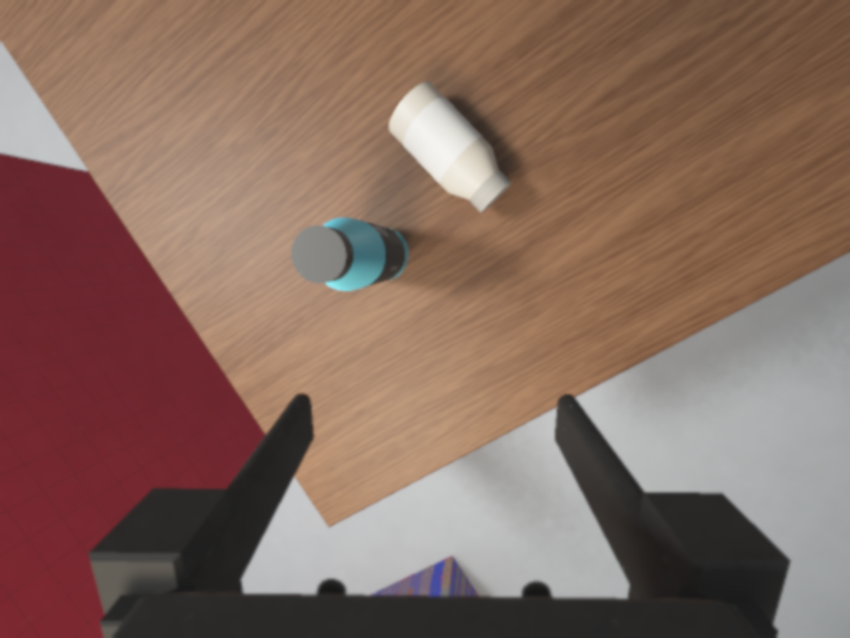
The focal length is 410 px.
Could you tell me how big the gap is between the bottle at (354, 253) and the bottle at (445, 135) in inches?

2.0

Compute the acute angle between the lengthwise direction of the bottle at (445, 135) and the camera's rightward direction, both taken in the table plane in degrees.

46

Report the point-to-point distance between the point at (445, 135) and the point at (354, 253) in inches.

4.6

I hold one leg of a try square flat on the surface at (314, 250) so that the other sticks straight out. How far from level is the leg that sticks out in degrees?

90

